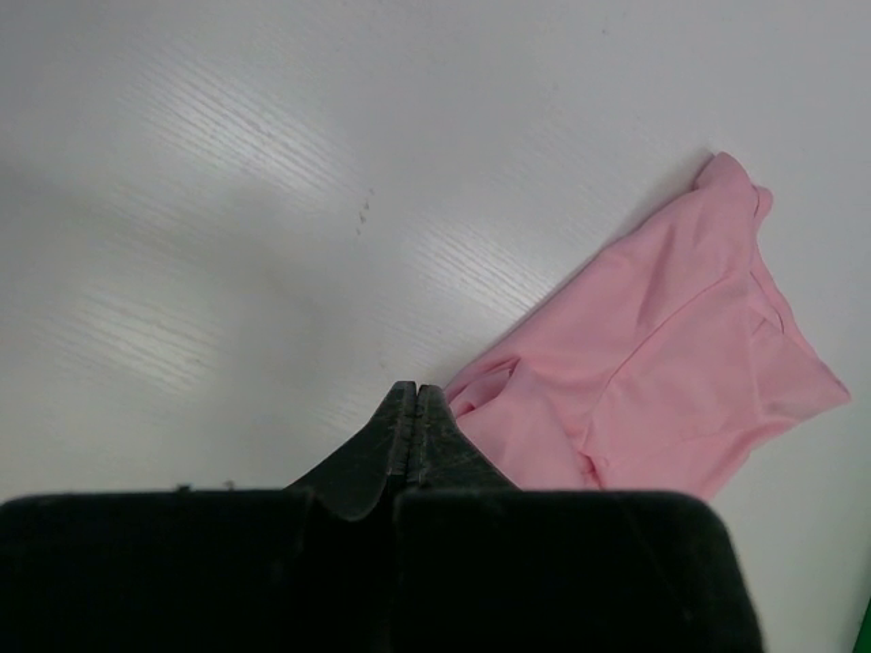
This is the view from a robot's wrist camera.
Relative to my fingers, the pink cloth near (670,361) is on my right.
Counting only the direction the gripper points, the pink cloth near (670,361) is ahead of the jaw tips by 14.4 cm.
